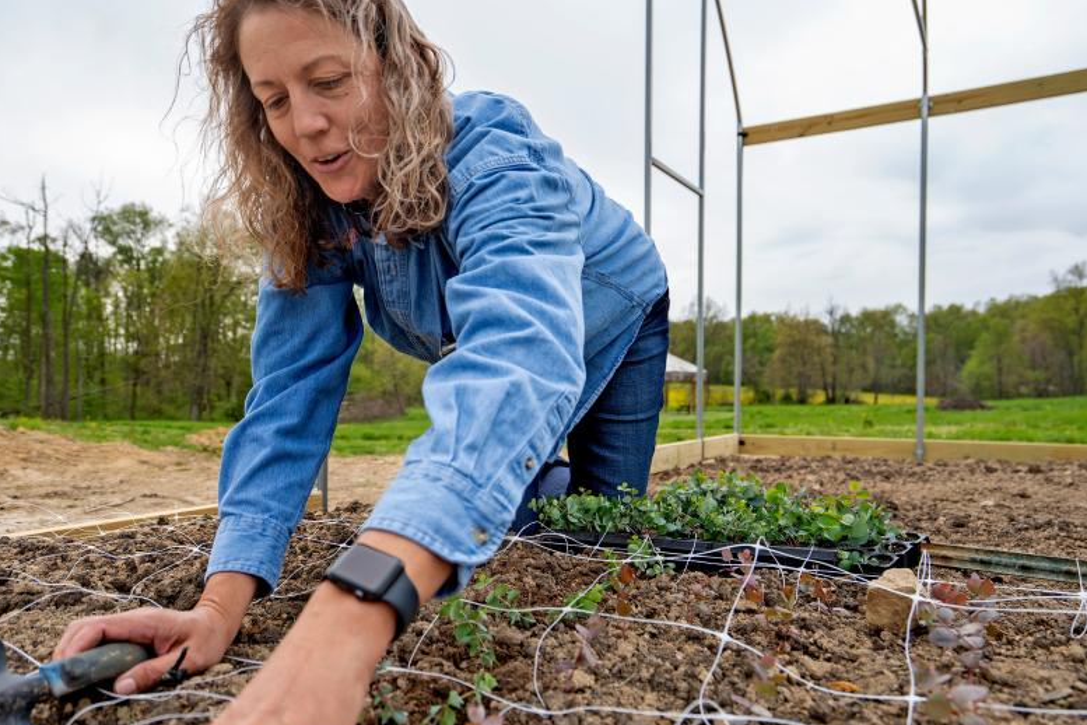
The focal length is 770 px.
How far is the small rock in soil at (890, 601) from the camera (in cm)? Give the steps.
Edges: (896, 568), (896, 633)
Physical size ≈ 10.3 cm
Size in pixels = 633 − 568 = 65 px
Distance = focal length × physical size ÷ size in pixels = 770 × 10.3 ÷ 65 = 122.0 cm
